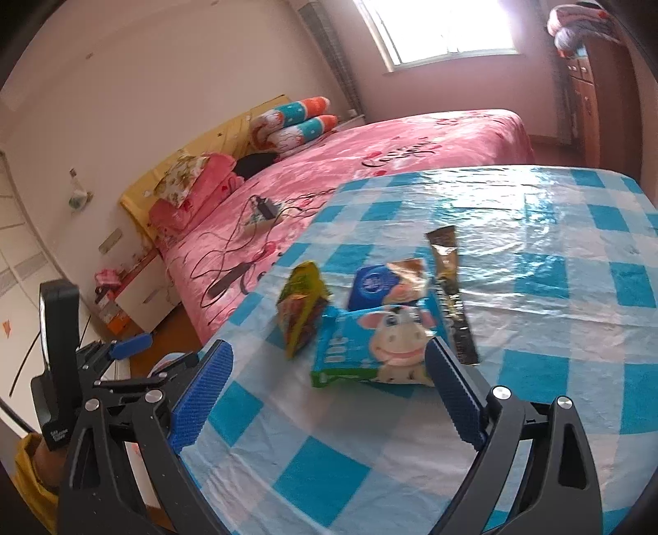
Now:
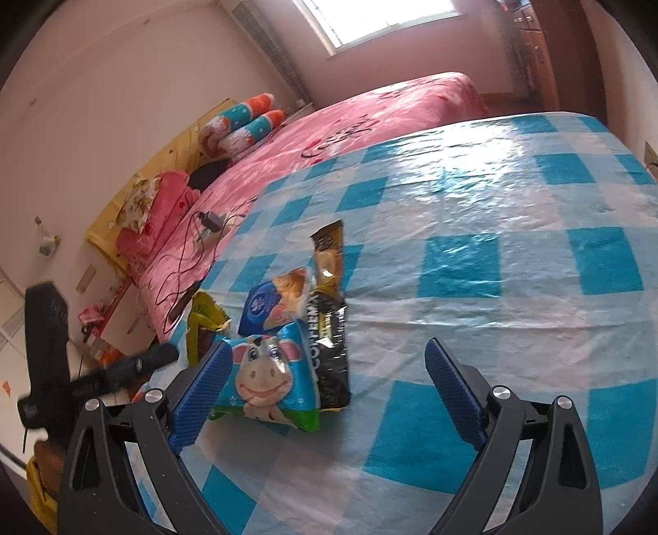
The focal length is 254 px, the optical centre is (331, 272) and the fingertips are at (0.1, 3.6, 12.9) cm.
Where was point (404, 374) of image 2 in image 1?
[511, 345]
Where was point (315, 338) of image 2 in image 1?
[447, 311]
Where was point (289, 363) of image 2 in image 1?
[431, 329]
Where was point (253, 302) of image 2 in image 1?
[365, 281]
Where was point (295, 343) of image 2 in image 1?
[432, 314]
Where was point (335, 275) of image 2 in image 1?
[455, 266]
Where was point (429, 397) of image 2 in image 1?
[531, 361]
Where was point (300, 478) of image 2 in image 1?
[426, 435]
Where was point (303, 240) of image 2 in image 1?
[404, 237]
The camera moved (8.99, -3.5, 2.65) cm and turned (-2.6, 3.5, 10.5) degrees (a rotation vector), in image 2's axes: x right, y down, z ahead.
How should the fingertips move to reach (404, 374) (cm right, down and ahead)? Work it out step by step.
Match in image 1: (511, 345)
Lens distortion: too large to triangulate
Depth by eye ≈ 13.1 cm
Right of the camera ≈ 4.1 cm
Down from the camera ≈ 5.8 cm
Offset = (right, down, depth) − fingertips = (4.1, 5.8, 13.1) − (0.1, 3.6, 12.9) = (4.0, 2.2, 0.2) cm
Between the fingers? no
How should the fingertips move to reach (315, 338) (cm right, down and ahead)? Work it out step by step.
Match in image 1: (447, 311)
Lens distortion: too large to triangulate
Depth by eye ≈ 15.4 cm
Right of the camera = (x − centre x) × depth ÷ focal length = (315 − 331) × 15.4 ÷ 254 = -1.0 cm
Down from the camera = (y − centre y) × depth ÷ focal length = (338 − 272) × 15.4 ÷ 254 = 4.0 cm
Offset = (right, down, depth) − fingertips = (-1.0, 4.0, 15.4) − (0.1, 3.6, 12.9) = (-1.1, 0.4, 2.5) cm
Between the fingers? no
